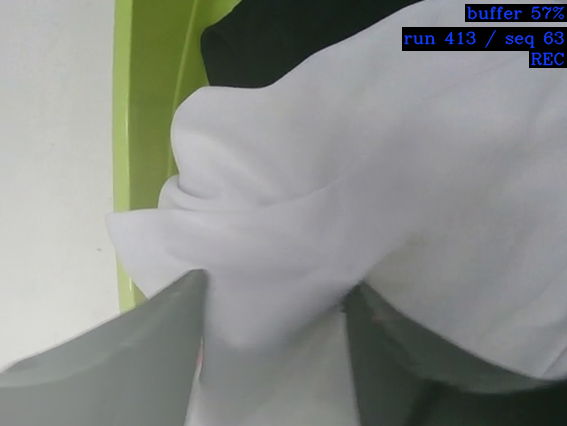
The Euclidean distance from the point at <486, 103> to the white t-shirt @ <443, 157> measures 22 mm.
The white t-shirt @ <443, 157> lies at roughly 140 mm from the camera.
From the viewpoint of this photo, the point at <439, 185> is 141 mm away.
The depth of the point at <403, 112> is 142 mm.
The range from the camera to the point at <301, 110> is 149 mm.
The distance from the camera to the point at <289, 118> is 149 mm.
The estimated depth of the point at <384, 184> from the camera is 139 mm.
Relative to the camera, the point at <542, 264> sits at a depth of 148 mm.
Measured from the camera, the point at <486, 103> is 140 mm away.
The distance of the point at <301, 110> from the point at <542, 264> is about 95 mm.
